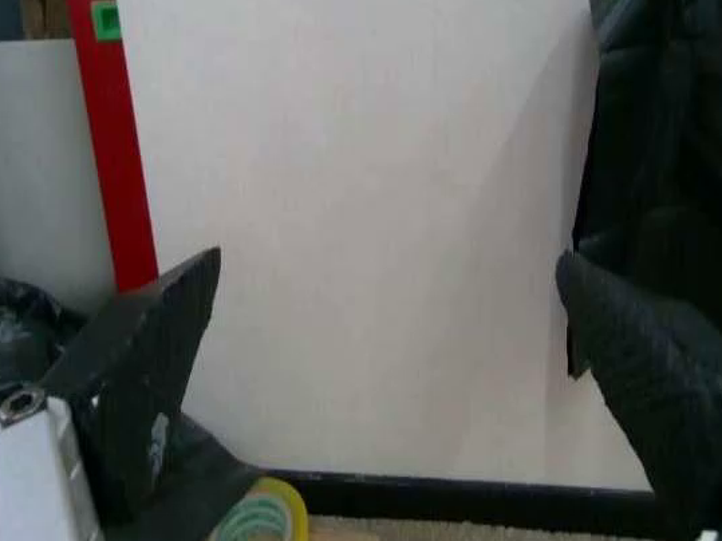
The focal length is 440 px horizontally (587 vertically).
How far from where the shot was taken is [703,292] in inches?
15.52

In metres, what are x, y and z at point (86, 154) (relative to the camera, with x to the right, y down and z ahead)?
(-0.466, -0.148, 0.722)

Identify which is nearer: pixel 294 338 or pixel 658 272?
pixel 658 272

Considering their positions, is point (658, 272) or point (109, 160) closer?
point (658, 272)

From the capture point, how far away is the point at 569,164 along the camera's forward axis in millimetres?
455

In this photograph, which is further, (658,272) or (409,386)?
(409,386)

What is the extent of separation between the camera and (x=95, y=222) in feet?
2.50

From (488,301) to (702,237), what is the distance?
0.20 m

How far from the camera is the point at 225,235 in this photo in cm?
51.9

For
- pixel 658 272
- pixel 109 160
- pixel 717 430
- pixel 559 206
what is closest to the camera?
pixel 717 430

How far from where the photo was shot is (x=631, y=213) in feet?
1.26

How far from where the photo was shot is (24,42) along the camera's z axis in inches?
26.26

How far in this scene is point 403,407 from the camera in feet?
1.82

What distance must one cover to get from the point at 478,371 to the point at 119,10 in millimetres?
515

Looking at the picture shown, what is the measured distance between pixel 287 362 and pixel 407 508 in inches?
8.74

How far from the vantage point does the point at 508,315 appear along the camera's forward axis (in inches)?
19.94

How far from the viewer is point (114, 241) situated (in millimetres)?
679

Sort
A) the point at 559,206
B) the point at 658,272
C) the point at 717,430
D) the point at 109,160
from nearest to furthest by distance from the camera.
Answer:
the point at 717,430 < the point at 658,272 < the point at 559,206 < the point at 109,160

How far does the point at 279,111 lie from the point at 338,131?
67 mm

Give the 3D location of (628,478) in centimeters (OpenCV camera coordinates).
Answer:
(33.7, 19.6, 54.6)

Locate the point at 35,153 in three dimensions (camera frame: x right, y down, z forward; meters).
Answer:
(-0.545, -0.147, 0.709)

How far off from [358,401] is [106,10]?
0.54 metres

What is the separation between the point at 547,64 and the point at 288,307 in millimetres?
349
